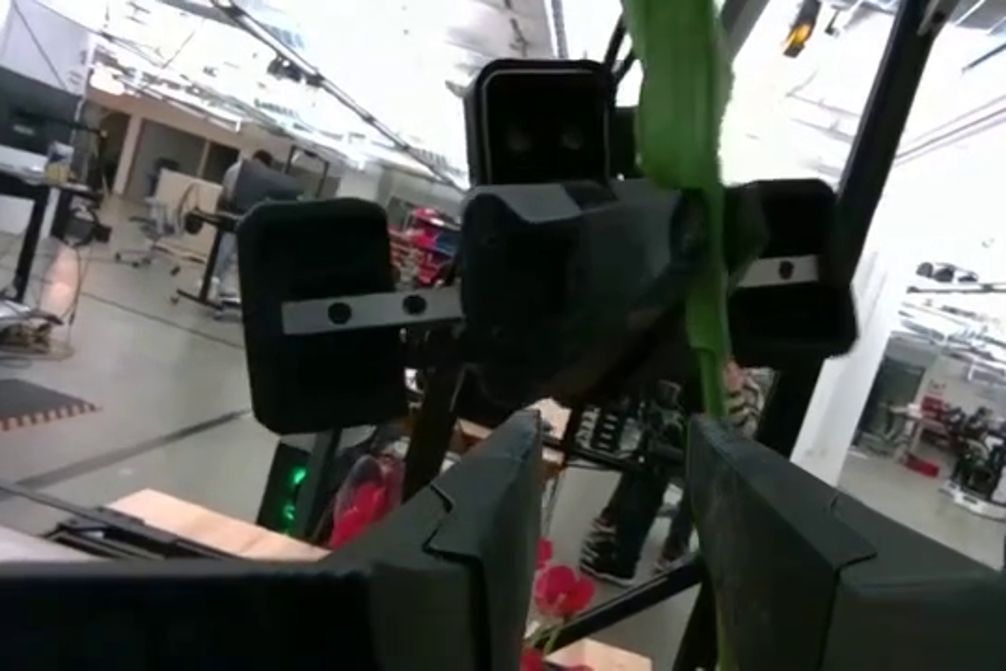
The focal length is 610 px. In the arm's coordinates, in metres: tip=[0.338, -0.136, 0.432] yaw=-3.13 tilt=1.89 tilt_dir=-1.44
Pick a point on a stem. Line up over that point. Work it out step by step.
Stem: pixel (686, 168)
Where the gripper would land: (624, 445)
Offset right in the image: about -0.006 m, ignoring height (the point only appears right of the landing spot because of the viewpoint)
Offset up in the image: about 0.004 m
Image right, in the arm's axes = (cos(yaw), sin(yaw)) = (cos(-3.13), sin(-3.13)) = (-1.000, -0.012)
Image up, in the arm's axes = (-sin(yaw), cos(yaw)) = (0.012, -1.000)
Move = offset right * image right + offset up * image up = -0.006 * (-1.000, -0.012) + 0.004 * (0.012, -1.000) = (0.006, -0.004) m
Target = tip + move = (0.338, -0.136) + (0.006, -0.004) = (0.344, -0.140) m
Length of the move = sqrt(0.006^2 + (-0.004)^2) = 0.007 m
Lined up to begin with (within 0.02 m)? 0.007 < 0.02, so yes
